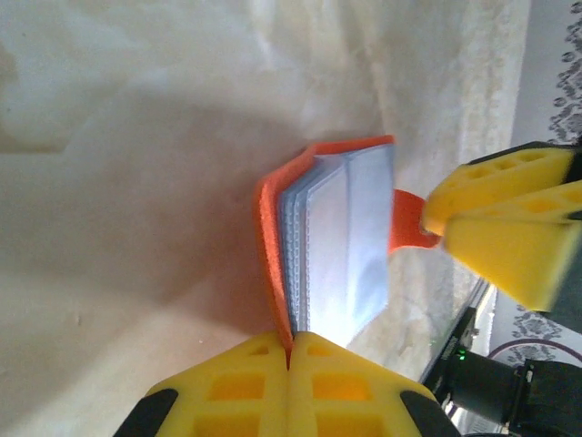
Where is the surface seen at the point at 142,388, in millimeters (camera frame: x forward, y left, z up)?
(102, 41, -48)

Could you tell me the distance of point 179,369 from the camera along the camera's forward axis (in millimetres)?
112

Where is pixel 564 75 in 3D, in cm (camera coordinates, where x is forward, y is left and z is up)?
(50.2, -39.6, 20.7)

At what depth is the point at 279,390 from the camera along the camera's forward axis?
6.4 cm

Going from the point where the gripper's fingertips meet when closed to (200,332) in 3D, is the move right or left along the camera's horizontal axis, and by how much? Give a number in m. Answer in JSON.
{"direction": "left", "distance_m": 0.028}

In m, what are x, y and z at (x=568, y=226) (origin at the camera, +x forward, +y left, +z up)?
(0.105, -0.085, -0.001)

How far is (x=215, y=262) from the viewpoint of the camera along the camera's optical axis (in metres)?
0.116

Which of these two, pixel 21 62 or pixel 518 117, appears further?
pixel 518 117

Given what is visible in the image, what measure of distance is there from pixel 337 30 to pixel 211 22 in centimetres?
6.6

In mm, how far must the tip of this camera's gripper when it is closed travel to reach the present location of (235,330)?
40

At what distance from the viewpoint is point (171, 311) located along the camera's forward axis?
10.6 cm

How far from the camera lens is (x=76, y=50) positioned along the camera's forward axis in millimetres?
75

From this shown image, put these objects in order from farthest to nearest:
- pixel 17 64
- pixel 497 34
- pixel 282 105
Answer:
pixel 497 34 → pixel 282 105 → pixel 17 64

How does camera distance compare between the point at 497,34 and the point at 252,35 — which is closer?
the point at 252,35

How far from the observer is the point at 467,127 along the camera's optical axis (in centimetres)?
31.9

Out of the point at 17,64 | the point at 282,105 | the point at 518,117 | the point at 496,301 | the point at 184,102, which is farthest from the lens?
the point at 496,301

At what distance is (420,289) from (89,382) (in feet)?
0.842

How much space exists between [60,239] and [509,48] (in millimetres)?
479

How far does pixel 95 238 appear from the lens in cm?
8.5

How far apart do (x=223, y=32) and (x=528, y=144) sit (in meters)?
0.151

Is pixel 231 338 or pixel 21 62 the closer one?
pixel 21 62

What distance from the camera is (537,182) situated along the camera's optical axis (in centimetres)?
15.0

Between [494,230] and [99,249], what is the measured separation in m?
0.121

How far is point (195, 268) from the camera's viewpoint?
0.362 ft

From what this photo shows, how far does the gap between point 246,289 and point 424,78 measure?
0.581 ft

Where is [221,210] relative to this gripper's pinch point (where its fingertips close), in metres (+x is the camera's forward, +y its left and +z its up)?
(0.020, 0.021, 0.038)

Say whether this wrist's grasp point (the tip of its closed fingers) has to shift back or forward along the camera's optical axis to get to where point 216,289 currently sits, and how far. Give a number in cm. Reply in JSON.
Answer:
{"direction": "forward", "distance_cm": 2.5}
